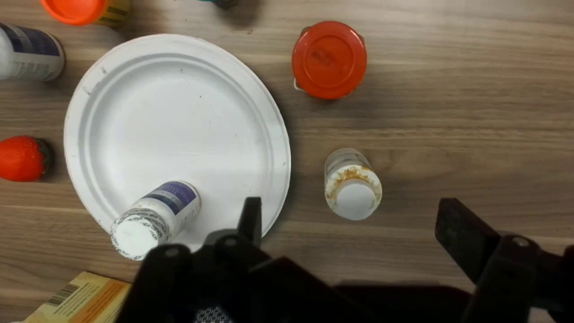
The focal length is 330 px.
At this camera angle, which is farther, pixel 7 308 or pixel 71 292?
pixel 7 308

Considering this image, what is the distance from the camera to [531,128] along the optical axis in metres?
0.290

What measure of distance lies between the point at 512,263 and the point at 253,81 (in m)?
0.234

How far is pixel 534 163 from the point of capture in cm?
29.7

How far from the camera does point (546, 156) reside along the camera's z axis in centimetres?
29.5

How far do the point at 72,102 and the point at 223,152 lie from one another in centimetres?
14.2

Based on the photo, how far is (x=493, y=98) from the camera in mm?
288

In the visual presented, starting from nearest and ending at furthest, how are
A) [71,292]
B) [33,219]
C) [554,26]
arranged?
[554,26]
[71,292]
[33,219]

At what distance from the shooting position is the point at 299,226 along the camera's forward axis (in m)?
0.332

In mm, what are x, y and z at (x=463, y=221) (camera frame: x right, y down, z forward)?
(72, 24, 136)

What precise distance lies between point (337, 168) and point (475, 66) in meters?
0.157

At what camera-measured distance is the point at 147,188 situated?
0.335 metres

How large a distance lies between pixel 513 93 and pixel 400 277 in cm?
20.1

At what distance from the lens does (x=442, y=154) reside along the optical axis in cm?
30.3

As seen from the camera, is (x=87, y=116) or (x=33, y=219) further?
(x=33, y=219)

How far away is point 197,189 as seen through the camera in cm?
33.1

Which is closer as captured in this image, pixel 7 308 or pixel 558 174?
pixel 558 174

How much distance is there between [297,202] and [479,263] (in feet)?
0.690

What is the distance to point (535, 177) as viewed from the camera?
0.300 meters

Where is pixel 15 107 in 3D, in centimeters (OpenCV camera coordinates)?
(-27.4, -5.6, 33.0)

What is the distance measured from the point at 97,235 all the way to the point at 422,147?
0.346 m

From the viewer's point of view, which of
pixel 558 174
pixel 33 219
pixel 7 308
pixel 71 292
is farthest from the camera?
pixel 7 308

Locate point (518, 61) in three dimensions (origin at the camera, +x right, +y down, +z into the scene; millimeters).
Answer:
(195, -86, 279)
